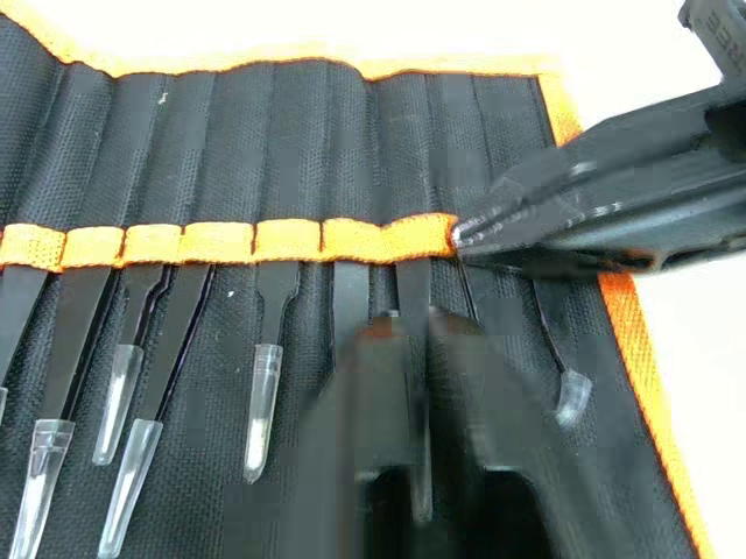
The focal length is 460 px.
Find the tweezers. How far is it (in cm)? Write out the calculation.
Location: (146, 282)
Opposite edges: (100, 463), (149, 265)
Size in the image = √((149 − 100)² + (463 − 265)²) = 204 px
Physical size ≈ 4.6 cm
Depth = focal length × physical size / size in the image = 460 × 4.6 / 204 = 10.4 cm
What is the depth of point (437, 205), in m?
0.118
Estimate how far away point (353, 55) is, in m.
0.152
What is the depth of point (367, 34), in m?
0.159
